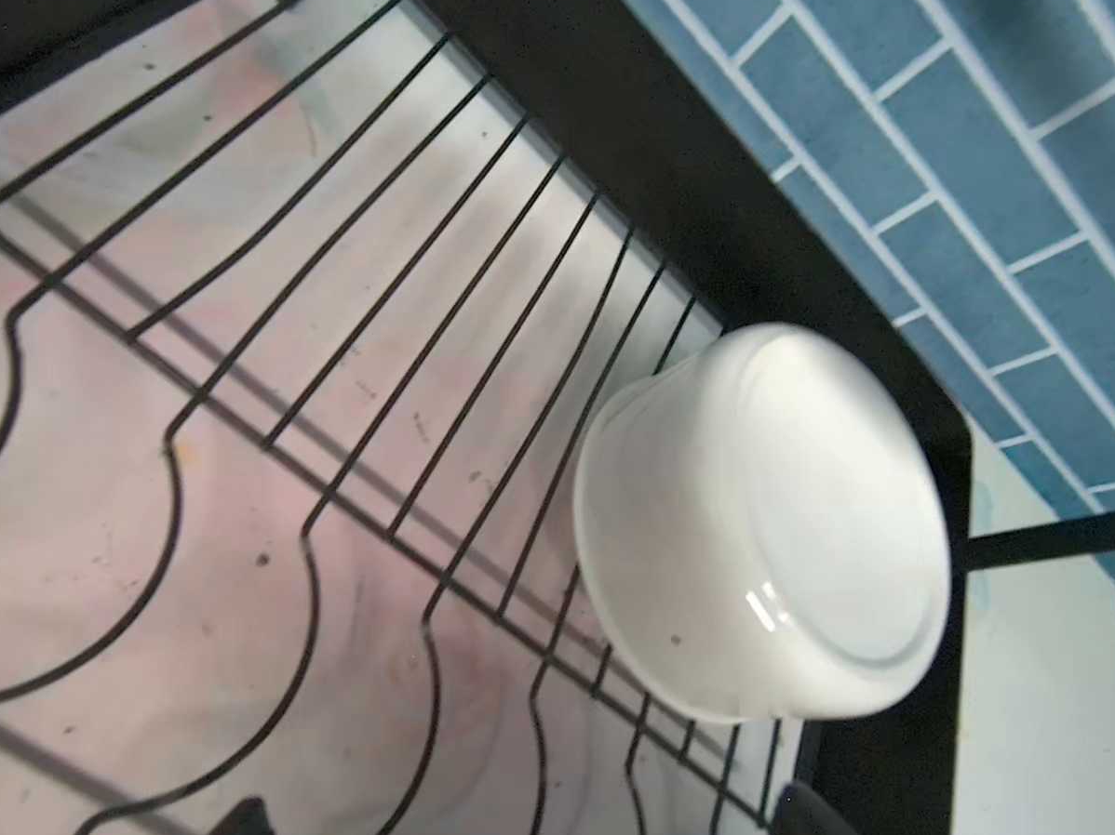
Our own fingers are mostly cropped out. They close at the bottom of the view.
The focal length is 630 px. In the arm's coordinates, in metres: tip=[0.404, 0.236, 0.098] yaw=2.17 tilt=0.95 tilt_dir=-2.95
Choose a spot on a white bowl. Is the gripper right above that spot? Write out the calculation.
White bowl: pixel (757, 502)
Spot straight below the gripper: (363, 780)
Offset right in the picture ≈ 0.071 m
Offset up in the picture ≈ 0.062 m
Picture right, in the arm's axes = (cos(yaw), sin(yaw)) = (cos(2.17), sin(2.17)) = (-0.564, 0.826)
Picture up, in the arm's axes = (-sin(yaw), cos(yaw)) = (-0.826, -0.564)
Move = offset right * picture right + offset up * picture up = 0.071 * (-0.564, 0.826) + 0.062 * (-0.826, -0.564) = (-0.091, 0.024) m
New position = tip + move = (0.404, 0.236) + (-0.091, 0.024) = (0.313, 0.260) m
Length of the move = sqrt((-0.091)^2 + 0.024^2) = 0.094 m
Lined up (within 0.02 m)? 0.094 >= 0.02, so no
